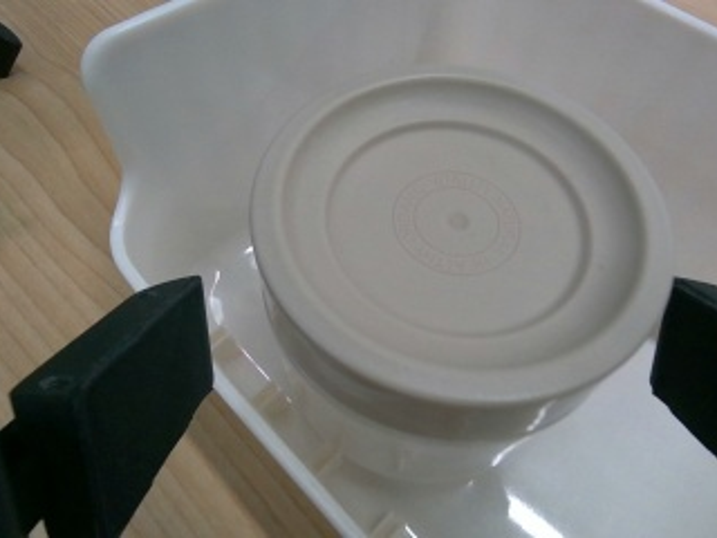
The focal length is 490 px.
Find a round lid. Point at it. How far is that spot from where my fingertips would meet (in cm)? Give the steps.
Where the fingertips would meet: at (425, 297), depth ≈ 11.2 cm
Round lid: at (462, 240), depth ≈ 9.3 cm
Forward = object depth - fingertip depth = 9.3 - 11.2 = -1.9 cm
Right of the fingertips ≈ 0.6 cm
Down from the fingertips ≈ -1.2 cm
Straight-line distance = √(forward² + right² + down²) = √((-1.9)² + 0.6² + (-1.2)²) = 2.3 cm
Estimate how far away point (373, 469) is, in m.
0.149
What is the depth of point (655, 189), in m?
0.095
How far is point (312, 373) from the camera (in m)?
0.084
